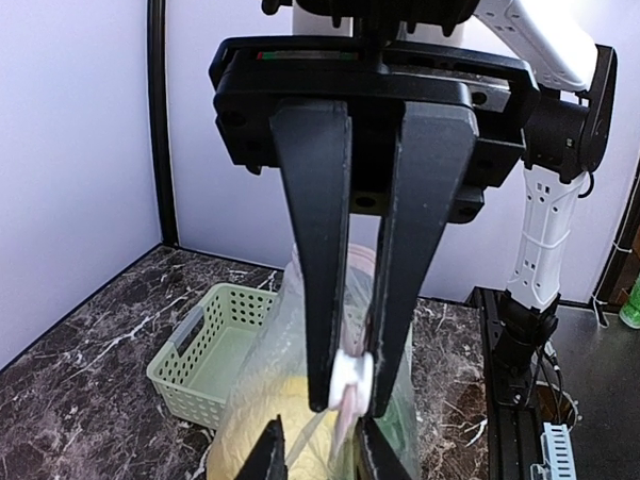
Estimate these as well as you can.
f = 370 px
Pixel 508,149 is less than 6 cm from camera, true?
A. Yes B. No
B
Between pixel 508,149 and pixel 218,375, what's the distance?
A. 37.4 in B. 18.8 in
B
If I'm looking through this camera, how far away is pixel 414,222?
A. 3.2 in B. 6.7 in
A
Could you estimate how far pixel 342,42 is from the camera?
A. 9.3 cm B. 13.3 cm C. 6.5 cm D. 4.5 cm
A
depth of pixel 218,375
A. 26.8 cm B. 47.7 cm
B
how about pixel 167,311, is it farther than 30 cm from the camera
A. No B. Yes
B
